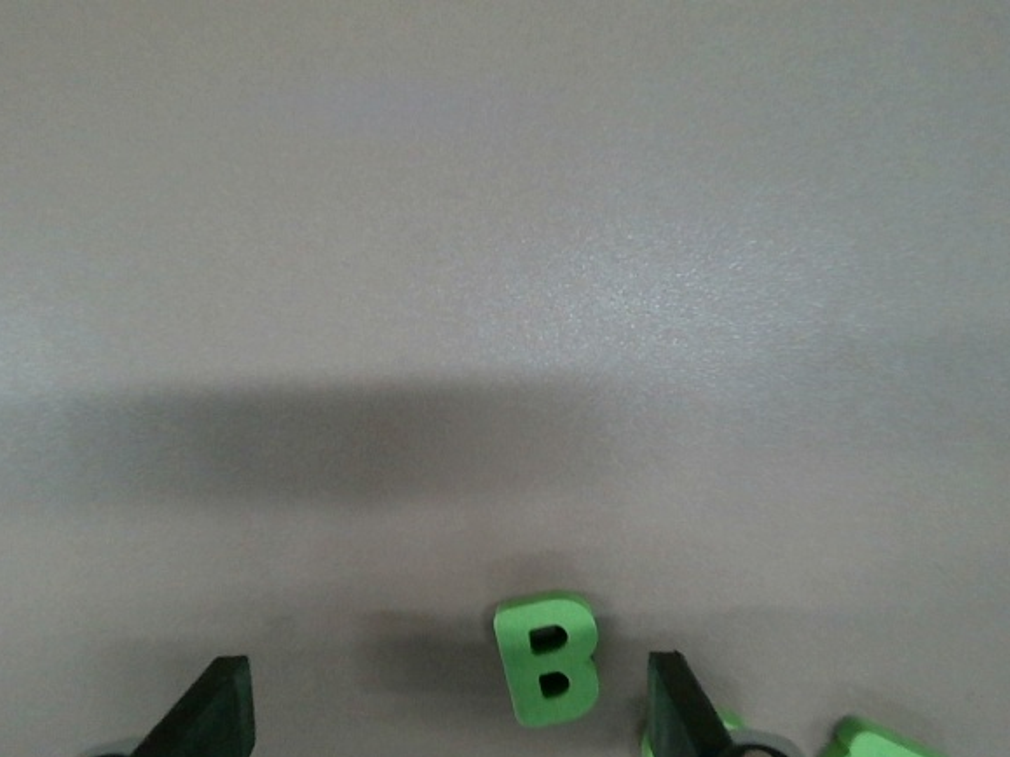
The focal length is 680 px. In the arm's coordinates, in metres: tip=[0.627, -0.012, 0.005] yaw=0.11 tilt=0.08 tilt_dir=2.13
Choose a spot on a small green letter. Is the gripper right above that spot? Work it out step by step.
Small green letter: pixel (548, 628)
Spot straight below the gripper: (454, 650)
Error right in the image ≈ 0.024 m
Error up in the image ≈ 0.006 m
Image right, in the arm's axes = (cos(yaw), sin(yaw)) = (cos(0.11), sin(0.11)) = (0.994, 0.110)
Image up, in the arm's axes = (-sin(yaw), cos(yaw)) = (-0.110, 0.994)
Move = error right × image right + error up × image up = 0.024 × (0.994, 0.110) + 0.006 × (-0.110, 0.994) = (0.023, 0.009) m
Target = tip + move = (0.627, -0.012) + (0.023, 0.009) = (0.650, -0.003) m
Length of the move = √(0.023² + 0.009²) = 0.025 m
Lined up (within 0.02 m)? 0.025 ≥ 0.02, so no
